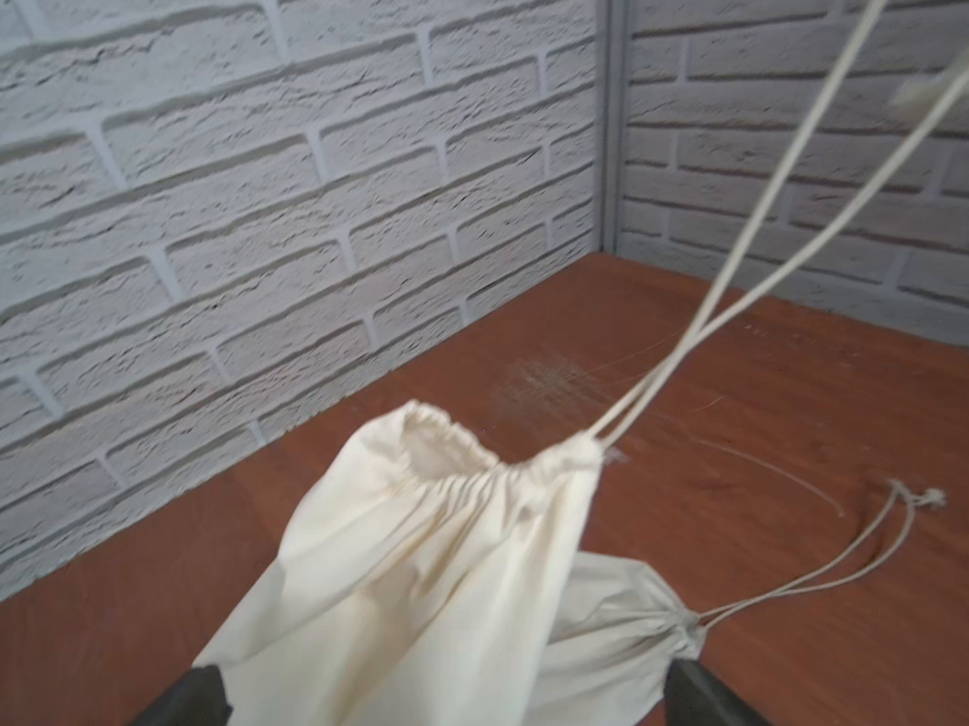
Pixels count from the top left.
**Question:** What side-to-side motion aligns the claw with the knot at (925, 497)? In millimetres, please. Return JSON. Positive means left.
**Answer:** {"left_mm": -341}

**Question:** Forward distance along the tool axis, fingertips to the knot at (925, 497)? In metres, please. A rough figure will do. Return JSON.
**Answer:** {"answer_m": 0.21}

